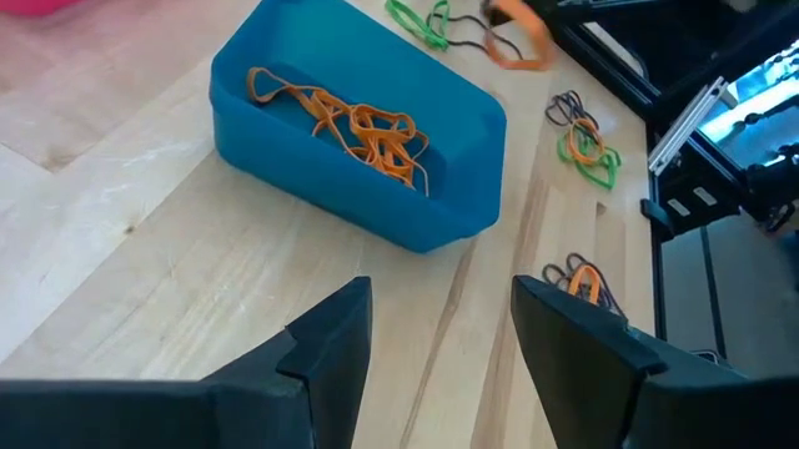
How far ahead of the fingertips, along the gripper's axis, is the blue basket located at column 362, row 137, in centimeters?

About 20.4 cm

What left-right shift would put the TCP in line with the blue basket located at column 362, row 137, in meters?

0.040 m left

